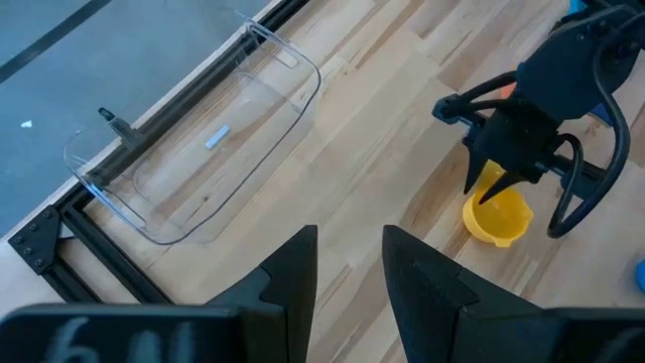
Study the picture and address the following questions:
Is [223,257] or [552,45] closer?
[552,45]

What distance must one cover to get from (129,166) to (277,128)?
20.6cm

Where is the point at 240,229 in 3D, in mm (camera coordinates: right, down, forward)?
(-108, 58, 420)

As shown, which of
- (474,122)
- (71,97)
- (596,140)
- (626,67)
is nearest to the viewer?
(626,67)

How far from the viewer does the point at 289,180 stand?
43.9 centimetres

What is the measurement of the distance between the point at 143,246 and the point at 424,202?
368mm

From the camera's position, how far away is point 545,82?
24.4 cm

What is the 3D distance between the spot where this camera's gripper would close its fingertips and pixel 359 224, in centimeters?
31.9

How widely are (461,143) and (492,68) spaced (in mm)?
142

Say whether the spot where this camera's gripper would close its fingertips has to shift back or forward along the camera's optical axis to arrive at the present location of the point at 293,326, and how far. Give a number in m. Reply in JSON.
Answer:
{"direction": "back", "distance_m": 0.044}

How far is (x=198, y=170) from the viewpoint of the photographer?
440 mm

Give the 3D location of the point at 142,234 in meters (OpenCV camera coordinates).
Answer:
(-0.232, 0.064, 0.414)

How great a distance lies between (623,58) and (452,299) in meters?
0.259

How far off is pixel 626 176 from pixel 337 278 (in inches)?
16.81

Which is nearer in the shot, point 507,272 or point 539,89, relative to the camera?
point 539,89

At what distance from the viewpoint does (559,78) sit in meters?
0.238

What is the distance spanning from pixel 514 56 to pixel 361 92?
0.821 feet

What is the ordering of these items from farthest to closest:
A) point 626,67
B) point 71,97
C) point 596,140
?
point 71,97, point 596,140, point 626,67

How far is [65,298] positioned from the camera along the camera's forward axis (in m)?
0.374

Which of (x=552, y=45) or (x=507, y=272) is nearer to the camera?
(x=552, y=45)

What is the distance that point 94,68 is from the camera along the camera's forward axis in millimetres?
1476

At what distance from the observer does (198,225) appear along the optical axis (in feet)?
1.372

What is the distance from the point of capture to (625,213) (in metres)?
0.436

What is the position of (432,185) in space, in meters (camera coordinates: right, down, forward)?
(0.147, 0.001, 0.442)

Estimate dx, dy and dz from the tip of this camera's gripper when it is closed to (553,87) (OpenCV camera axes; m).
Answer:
(0.162, -0.092, 0.133)

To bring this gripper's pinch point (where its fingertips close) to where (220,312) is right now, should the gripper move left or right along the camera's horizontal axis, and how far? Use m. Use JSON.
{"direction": "left", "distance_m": 0.022}

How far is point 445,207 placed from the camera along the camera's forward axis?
1.422 feet
